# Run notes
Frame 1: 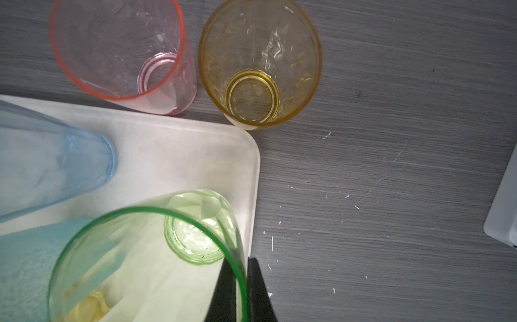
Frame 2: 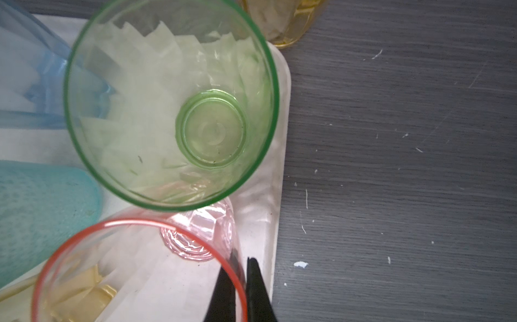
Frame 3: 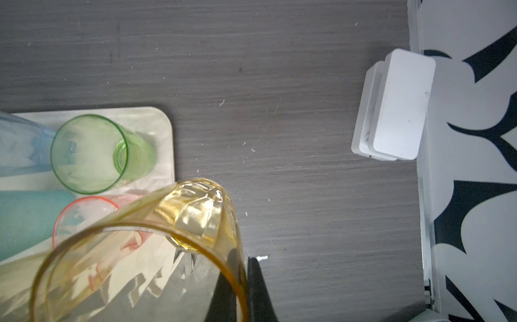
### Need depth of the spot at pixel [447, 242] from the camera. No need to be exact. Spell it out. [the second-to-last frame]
Seven inches.

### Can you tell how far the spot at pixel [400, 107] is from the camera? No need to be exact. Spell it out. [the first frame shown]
Nine inches.

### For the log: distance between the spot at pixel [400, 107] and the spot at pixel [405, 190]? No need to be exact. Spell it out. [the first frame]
Four inches.

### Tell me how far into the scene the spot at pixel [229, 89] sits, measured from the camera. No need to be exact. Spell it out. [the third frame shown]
Twelve inches.

